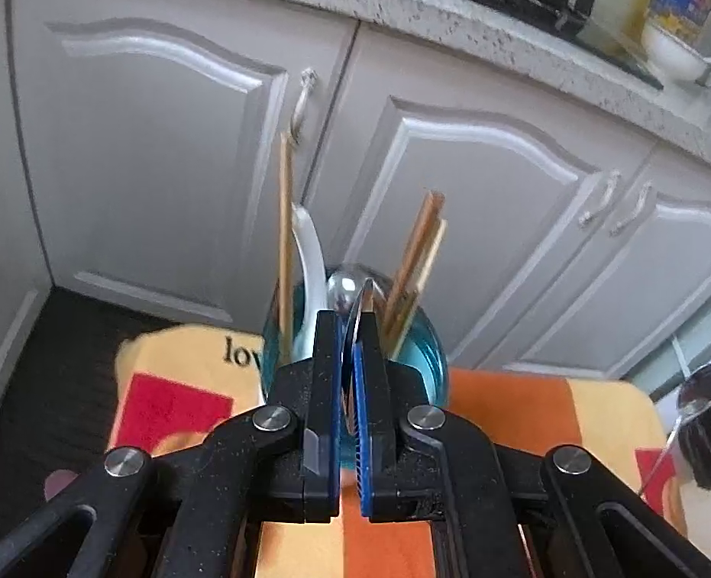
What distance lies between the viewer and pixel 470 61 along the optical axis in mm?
473

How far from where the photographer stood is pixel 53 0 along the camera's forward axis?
0.397m

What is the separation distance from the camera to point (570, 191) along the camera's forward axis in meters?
0.618

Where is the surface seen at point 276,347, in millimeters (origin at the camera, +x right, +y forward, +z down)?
(-47, 280, 35)

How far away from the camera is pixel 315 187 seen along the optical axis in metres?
0.626

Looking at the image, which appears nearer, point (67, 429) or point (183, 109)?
point (183, 109)

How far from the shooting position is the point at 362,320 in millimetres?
124

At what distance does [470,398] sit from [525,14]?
1.522 feet

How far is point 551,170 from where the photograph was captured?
1.937 ft

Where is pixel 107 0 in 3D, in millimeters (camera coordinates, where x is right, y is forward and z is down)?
(-286, 407, -318)

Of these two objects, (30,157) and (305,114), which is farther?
(30,157)

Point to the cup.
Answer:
(425,366)

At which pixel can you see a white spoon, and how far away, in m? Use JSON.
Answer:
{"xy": [308, 251], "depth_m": 0.260}

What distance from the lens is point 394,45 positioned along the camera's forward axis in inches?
18.26

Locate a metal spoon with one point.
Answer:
(362, 308)

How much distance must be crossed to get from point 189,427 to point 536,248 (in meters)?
0.579

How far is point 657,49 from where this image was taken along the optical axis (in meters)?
0.620

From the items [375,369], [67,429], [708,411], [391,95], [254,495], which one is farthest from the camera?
[67,429]

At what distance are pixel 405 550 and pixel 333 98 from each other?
1.569 feet

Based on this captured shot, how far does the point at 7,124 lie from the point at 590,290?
1.005m
